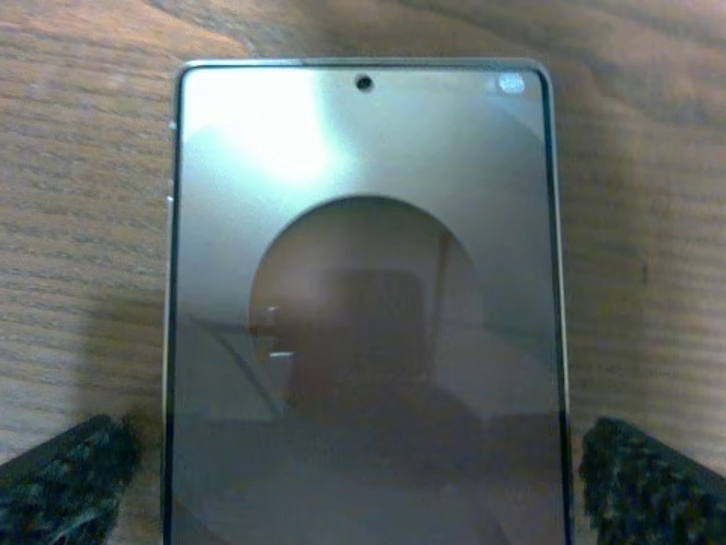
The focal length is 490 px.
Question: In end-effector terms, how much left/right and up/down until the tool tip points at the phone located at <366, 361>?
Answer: right by 0.1 inches, then up by 0.4 inches

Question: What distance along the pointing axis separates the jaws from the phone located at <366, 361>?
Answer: roughly 0.5 inches

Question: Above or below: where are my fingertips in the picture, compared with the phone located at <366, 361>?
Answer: below

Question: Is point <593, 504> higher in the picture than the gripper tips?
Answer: no

